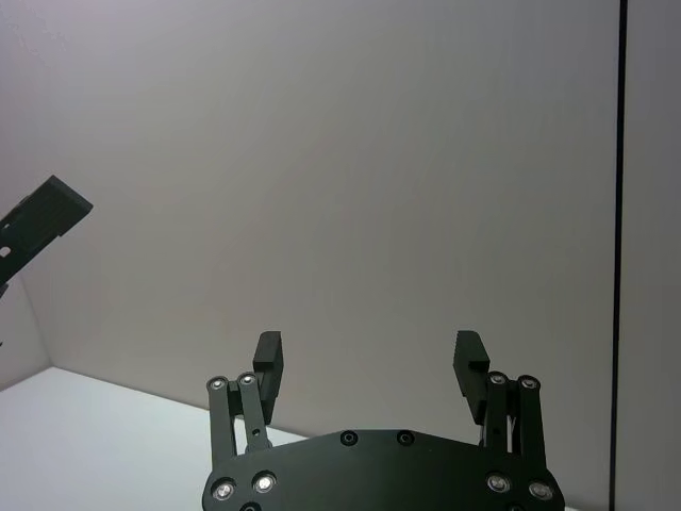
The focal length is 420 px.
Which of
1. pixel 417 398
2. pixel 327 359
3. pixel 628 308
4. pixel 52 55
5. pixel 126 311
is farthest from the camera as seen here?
pixel 126 311

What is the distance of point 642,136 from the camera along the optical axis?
0.953 feet

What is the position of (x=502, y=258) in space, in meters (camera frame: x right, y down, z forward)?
(0.139, 0.002, 0.361)

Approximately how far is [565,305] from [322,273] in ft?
0.777

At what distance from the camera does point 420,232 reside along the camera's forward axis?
0.390 meters

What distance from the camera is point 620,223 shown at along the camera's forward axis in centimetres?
31.2

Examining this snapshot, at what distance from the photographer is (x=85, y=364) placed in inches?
30.83

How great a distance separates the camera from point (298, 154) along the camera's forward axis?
0.427 m

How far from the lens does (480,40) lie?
320mm

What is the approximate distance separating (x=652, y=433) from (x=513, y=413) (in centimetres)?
29.1

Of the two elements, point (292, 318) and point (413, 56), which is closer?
point (413, 56)

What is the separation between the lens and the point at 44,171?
25.66 inches

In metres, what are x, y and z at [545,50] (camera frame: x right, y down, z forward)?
(0.148, -0.150, 0.303)

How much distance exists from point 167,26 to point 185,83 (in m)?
0.061

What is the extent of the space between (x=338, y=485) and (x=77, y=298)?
2.538 ft

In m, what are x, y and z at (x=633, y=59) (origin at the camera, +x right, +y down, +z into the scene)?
(0.197, -0.133, 0.280)

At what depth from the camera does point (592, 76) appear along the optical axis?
29.4 centimetres

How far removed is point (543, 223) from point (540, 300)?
0.224 feet

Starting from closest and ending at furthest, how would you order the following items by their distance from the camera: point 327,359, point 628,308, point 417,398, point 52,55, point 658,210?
point 658,210, point 628,308, point 417,398, point 327,359, point 52,55

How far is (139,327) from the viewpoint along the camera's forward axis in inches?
25.95

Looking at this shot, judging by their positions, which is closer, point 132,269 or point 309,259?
point 309,259

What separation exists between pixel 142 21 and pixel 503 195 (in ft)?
1.428

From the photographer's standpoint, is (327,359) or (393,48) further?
(327,359)
